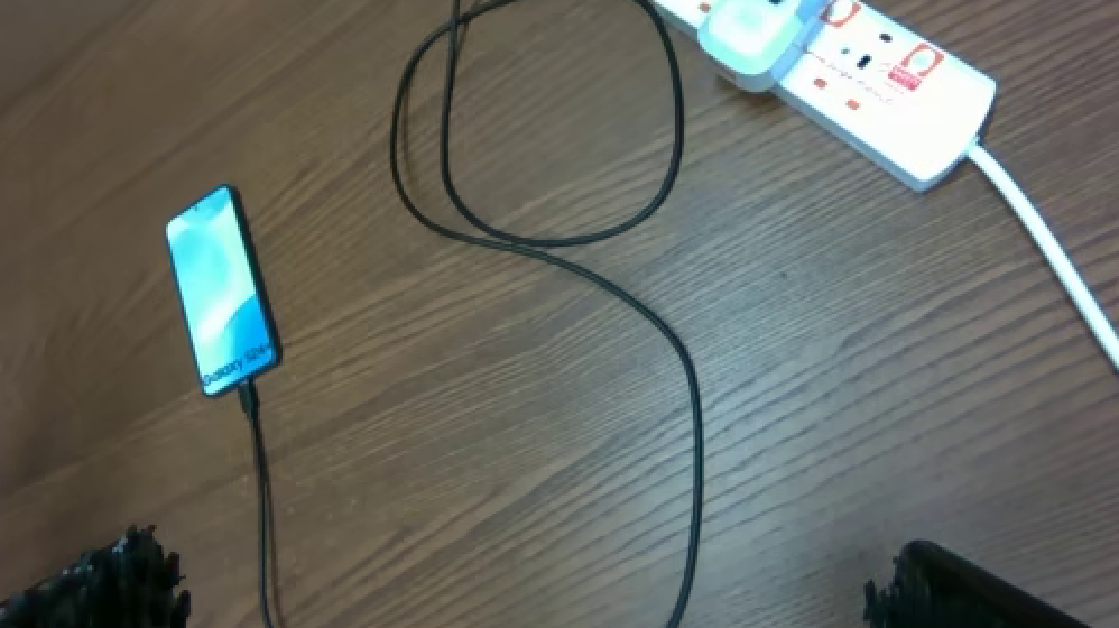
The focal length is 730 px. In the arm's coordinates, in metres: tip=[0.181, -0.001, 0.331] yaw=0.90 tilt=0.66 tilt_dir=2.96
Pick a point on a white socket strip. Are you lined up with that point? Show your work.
White socket strip: at (877, 84)
Going straight down, the gripper lands at: (750, 454)
Error right in the image ≈ 0.076 m
Error up in the image ≈ 0.199 m
Image right, in the arm's axes = (cos(yaw), sin(yaw)) = (cos(0.90), sin(0.90)) = (0.622, 0.783)
Image up, in the arm's axes = (-sin(yaw), cos(yaw)) = (-0.783, 0.622)
Move = error right * image right + error up * image up = 0.076 * (0.622, 0.783) + 0.199 * (-0.783, 0.622) = (-0.109, 0.183) m
Target = tip + move = (0.181, -0.001) + (-0.109, 0.183) = (0.072, 0.182) m
Distance to move = sqrt((-0.109)^2 + 0.183^2) = 0.213 m
Lined up (within 0.02 m)? 0.213 >= 0.02, so no
